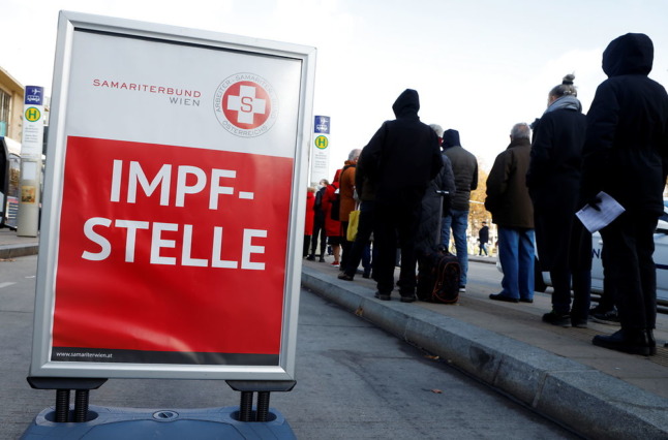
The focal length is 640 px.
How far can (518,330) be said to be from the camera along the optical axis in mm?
4820

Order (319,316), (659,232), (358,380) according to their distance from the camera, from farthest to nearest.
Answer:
(659,232) → (319,316) → (358,380)

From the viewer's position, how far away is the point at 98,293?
7.22 feet

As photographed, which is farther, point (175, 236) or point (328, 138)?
point (328, 138)

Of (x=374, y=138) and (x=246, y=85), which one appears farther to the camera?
(x=374, y=138)

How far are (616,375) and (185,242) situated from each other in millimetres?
2415

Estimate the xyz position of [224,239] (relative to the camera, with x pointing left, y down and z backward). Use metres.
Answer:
(0.39, 0.07, -2.32)

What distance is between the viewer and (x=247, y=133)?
7.65 ft

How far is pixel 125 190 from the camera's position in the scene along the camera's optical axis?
2.22 meters

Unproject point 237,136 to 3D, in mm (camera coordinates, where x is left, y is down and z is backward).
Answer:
(349, -301, -2320)

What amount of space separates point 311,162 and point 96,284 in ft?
53.5

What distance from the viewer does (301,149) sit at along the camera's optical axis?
2.38 m

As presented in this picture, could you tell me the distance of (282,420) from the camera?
236 centimetres

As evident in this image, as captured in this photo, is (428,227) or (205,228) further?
(428,227)

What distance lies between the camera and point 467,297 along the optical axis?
24.3ft

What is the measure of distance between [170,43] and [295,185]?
0.67 metres

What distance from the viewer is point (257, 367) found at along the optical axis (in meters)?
2.32

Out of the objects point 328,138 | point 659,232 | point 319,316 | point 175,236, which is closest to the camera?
point 175,236

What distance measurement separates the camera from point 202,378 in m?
2.24

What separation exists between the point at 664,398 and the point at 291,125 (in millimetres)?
2120

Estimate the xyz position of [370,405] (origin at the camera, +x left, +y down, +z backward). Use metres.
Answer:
(-0.19, 0.94, -3.26)

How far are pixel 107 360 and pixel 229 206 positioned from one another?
0.67m

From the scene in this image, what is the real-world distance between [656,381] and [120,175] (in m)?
2.82
